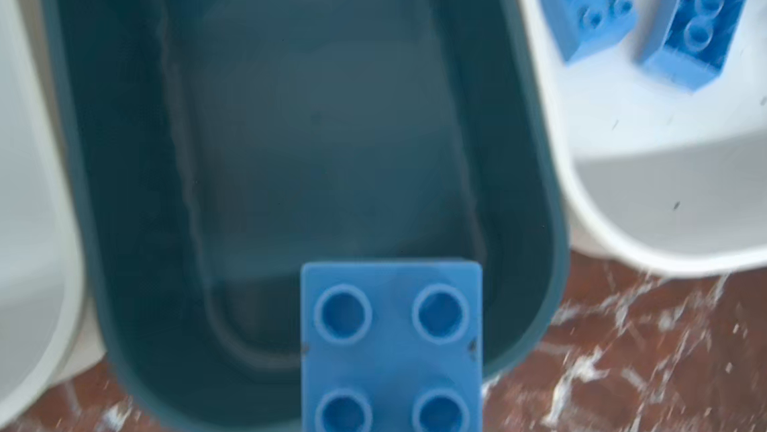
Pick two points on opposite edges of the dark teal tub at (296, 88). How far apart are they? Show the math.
True size ≈ 16.4 cm
Opposite edges: (68, 162), (530, 69)
Size in pixels = √((530 - 68)² + (162 - 69)²) = 471 px
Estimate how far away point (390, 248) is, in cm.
21.9
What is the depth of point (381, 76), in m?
0.23
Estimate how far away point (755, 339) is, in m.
0.23
